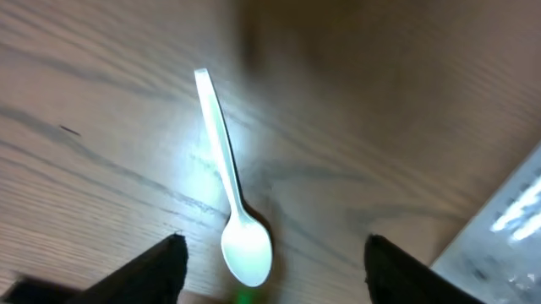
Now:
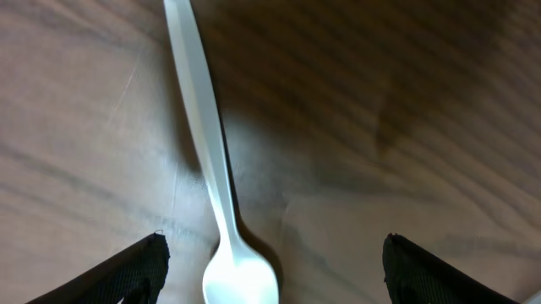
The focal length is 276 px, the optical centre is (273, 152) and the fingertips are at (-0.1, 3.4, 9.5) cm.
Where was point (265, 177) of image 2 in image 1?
[256, 169]
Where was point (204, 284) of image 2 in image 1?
[222, 245]
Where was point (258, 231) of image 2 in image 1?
[254, 205]
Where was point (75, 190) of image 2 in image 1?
[141, 184]
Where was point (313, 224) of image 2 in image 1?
[289, 198]
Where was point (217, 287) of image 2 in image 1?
[231, 247]
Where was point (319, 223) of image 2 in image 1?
[293, 197]
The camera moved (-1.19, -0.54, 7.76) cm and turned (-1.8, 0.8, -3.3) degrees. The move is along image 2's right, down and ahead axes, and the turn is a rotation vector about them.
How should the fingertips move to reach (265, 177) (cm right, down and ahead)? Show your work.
Match in image 1: (256, 169)
Lens distortion: small
Corrected for the turn = (256, 169) rotated by (1.8, -0.8, 3.3) degrees = (251, 159)
Shift in y = 159 - 177 = -18 px
Pixels from centre = 159 - 152 = 7 px
Depth = (focal length * move down - pixels from centre * move ahead) / shift = (276 * (-0.54) - 7 * 7.76) / (-18) = (-149.04 - 54.32) / (-18) = -203.36 / (-18) = 11.3 cm
Right of the camera = (x - centre x) * depth / focal length = (265 - 273) * 11.3 / 276 = -0.3 cm
Down from the camera = (y - centre y) * depth / focal length = (177 - 152) * 11.3 / 276 = 1.0 cm
Offset = (right, down, depth) - fingertips = (-0.3, 1.0, 11.3) - (-0.1, 3.4, 9.5) = (-0.2, -2.4, 1.8) cm
Is that point where the fingertips would close? no
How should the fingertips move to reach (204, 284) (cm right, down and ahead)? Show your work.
Match in image 1: (222, 245)
Lens distortion: small
Corrected for the turn = (222, 245) rotated by (1.8, -0.8, 3.3) degrees = (214, 233)
Shift in y = 233 - 284 = -51 px
Pixels from centre = 233 - 152 = 81 px
Depth = (focal length * move down - pixels from centre * move ahead) / shift = (276 * (-0.54) - 81 * 7.76) / (-51) = (-149.04 - 628.56) / (-51) = -777.6 / (-51) = 15.2 cm
Right of the camera = (x - centre x) * depth / focal length = (204 - 273) * 15.2 / 276 = -3.8 cm
Down from the camera = (y - centre y) * depth / focal length = (284 - 152) * 15.2 / 276 = 7.3 cm
Offset = (right, down, depth) - fingertips = (-3.8, 7.3, 15.2) - (-0.1, 3.4, 9.5) = (-3.7, 3.9, 5.7) cm
Is that point where the fingertips would close? no
